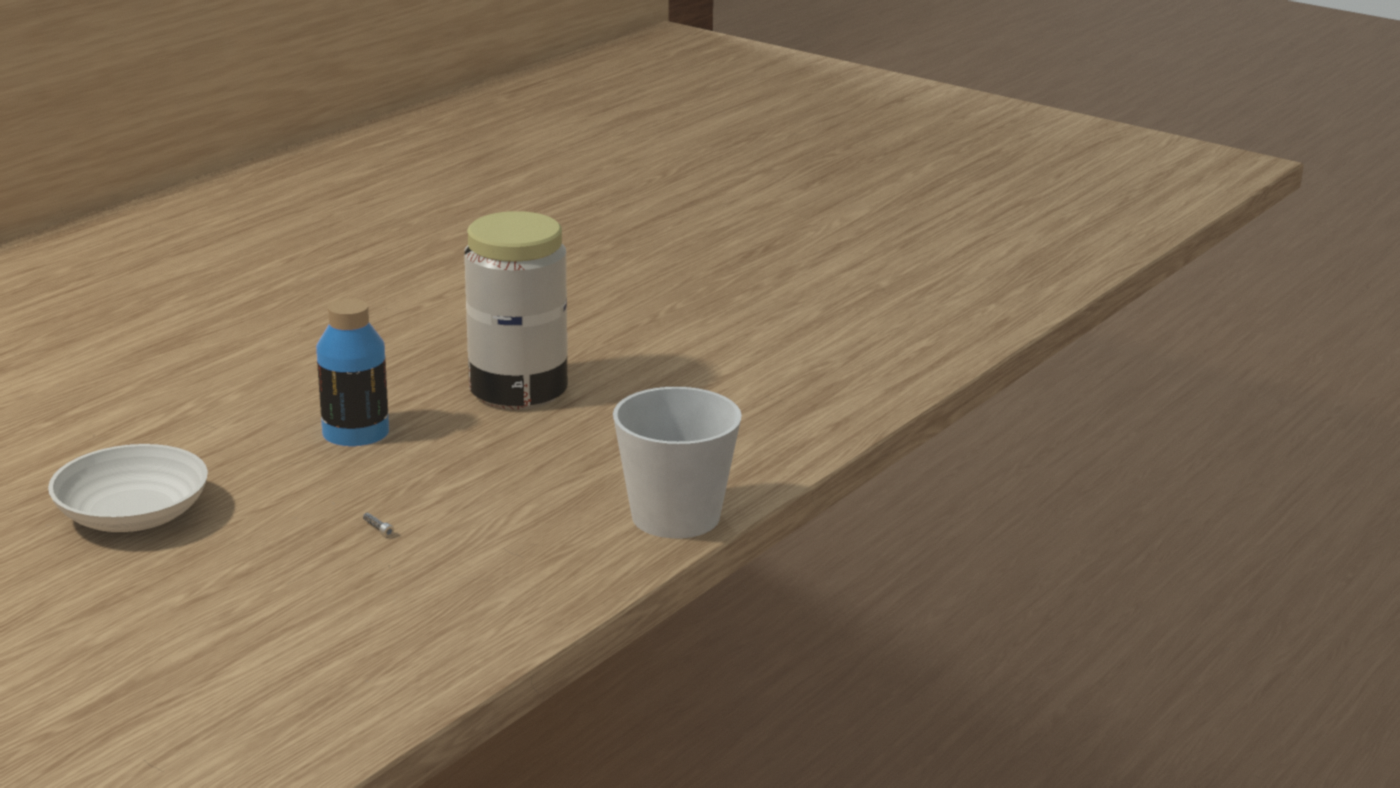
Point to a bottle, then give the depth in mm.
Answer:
(352, 377), 1551 mm

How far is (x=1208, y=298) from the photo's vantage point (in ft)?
12.331

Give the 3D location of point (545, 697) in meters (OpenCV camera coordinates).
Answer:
(-0.099, 0.195, 1.321)

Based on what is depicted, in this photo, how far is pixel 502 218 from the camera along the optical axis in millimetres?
1623

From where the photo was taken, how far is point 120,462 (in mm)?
1507

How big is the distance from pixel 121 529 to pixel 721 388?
498 mm

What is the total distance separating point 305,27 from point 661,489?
3.126 ft

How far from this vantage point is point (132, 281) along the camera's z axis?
1.860 m

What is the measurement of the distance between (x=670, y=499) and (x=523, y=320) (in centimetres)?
23.8

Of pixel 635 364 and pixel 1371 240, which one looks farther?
pixel 1371 240

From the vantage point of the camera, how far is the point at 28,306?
180.5 centimetres

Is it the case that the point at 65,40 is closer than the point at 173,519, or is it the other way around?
the point at 173,519

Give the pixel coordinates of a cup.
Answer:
(676, 471)

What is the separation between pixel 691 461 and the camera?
4.658 ft

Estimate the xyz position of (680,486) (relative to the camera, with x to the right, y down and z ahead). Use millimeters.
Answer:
(-14, 64, 1431)

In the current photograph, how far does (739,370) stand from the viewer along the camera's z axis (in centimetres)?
171.2

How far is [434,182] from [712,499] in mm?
772

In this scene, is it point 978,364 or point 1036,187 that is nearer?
point 978,364

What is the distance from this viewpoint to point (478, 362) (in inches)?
64.05
